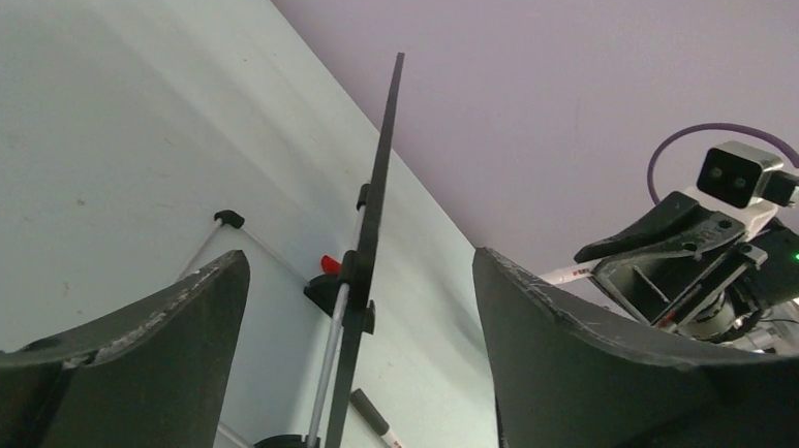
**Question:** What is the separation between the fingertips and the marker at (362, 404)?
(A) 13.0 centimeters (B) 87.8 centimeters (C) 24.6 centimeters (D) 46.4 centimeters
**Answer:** C

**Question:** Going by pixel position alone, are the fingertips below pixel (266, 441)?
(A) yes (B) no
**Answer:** B

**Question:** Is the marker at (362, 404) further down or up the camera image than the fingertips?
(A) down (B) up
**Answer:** A

